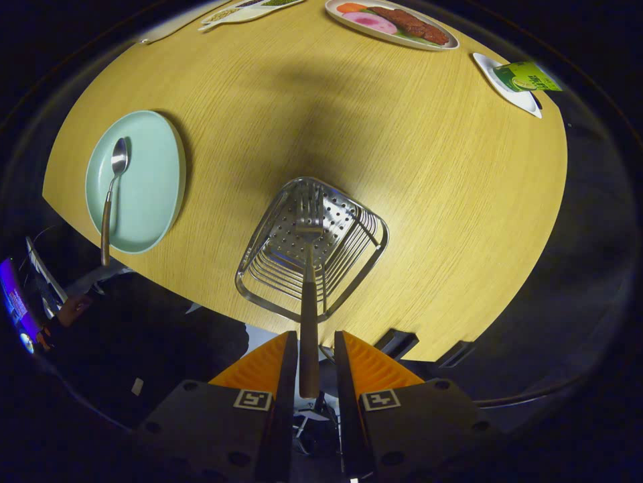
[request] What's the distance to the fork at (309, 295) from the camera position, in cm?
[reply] 15.4 cm
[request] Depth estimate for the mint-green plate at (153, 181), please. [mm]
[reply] 202 mm
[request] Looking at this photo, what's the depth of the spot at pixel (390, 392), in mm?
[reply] 61 mm
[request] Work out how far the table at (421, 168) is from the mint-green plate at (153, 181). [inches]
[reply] 12.3 in
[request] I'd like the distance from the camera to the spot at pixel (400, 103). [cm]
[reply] 18.2 cm
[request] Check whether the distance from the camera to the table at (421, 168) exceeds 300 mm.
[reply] No
